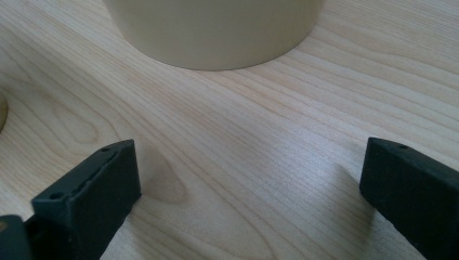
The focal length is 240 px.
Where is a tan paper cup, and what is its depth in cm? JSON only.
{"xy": [198, 35], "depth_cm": 10.4}
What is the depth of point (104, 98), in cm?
11.8
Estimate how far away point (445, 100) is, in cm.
11.7
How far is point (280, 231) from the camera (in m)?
0.089
